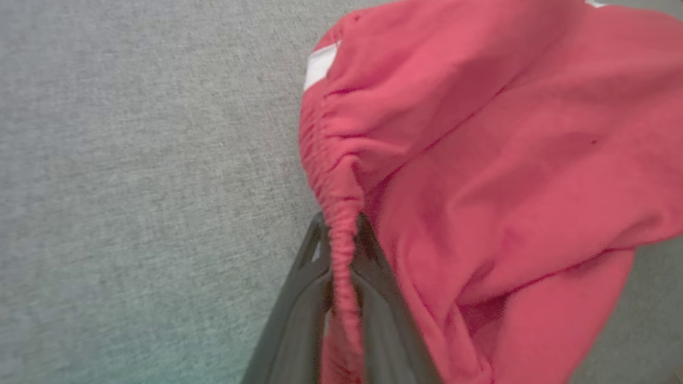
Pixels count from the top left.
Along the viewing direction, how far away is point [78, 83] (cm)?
The depth is 11.6 cm.
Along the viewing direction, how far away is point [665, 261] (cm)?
The depth is 16.3 cm.
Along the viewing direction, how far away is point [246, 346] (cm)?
The depth is 9.5 cm.
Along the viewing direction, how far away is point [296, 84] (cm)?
The depth is 14.0 cm.
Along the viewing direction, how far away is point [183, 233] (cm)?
The depth is 10.2 cm.
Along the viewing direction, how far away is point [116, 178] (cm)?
The depth is 10.4 cm.
